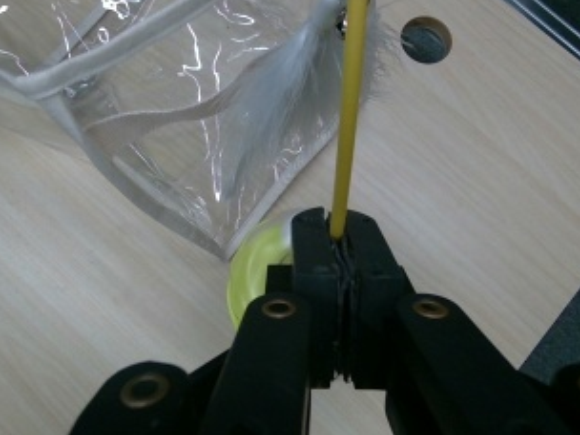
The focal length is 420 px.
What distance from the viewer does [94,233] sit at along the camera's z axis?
36.1cm

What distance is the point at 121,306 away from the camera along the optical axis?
35.2 centimetres

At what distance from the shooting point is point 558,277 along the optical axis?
360 millimetres

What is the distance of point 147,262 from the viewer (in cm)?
35.7

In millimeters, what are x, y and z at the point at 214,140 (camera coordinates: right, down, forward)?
(-68, -70, 374)

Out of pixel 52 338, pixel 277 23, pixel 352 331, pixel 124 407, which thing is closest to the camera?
pixel 124 407

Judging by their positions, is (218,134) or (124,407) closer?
(124,407)

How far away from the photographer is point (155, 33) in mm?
178

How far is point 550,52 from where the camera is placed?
39.3 cm

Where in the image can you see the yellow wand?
[348, 111]

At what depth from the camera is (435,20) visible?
1.303ft

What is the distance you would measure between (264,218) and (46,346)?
0.21 m

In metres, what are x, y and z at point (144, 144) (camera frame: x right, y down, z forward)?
(-0.131, -0.066, 0.373)

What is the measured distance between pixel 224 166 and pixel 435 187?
0.19m

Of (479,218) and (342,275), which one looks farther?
(479,218)

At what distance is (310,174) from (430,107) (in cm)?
12.9

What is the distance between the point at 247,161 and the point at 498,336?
0.872 feet

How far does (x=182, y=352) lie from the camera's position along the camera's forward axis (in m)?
0.35
